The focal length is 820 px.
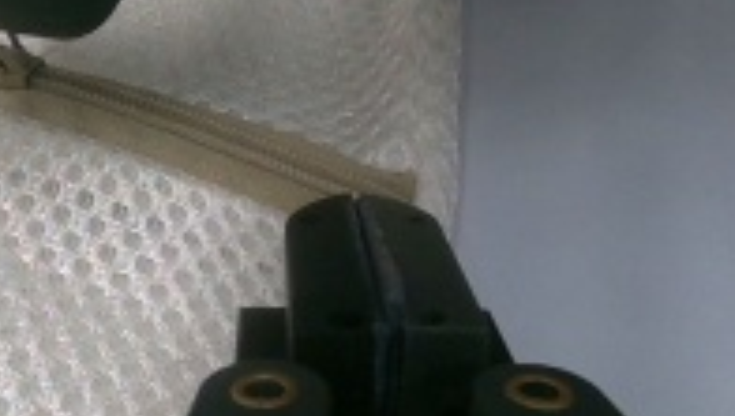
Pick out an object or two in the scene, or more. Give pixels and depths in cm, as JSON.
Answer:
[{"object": "zipper", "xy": [163, 121], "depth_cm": 11.8}]

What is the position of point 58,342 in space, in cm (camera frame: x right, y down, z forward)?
(-4.0, 1.7, 10.0)

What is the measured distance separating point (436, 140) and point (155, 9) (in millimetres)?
52

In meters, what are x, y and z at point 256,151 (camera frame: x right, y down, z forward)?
(-0.016, -0.008, 0.117)

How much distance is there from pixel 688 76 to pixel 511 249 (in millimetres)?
51

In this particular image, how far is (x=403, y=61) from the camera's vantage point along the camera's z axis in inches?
5.24

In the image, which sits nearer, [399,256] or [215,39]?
[399,256]

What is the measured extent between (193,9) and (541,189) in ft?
0.210

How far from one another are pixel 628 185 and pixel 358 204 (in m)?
0.055

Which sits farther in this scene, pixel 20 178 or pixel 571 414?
pixel 20 178

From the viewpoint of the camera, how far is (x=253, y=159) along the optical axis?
0.380ft

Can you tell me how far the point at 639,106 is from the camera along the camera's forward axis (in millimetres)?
145

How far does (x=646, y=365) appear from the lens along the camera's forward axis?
0.117 meters

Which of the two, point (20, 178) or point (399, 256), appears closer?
point (399, 256)

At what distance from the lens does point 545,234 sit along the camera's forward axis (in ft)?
0.419

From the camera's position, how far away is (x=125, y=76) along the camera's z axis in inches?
4.95

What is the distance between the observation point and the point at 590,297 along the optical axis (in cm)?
12.2

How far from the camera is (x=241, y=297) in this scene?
0.098m
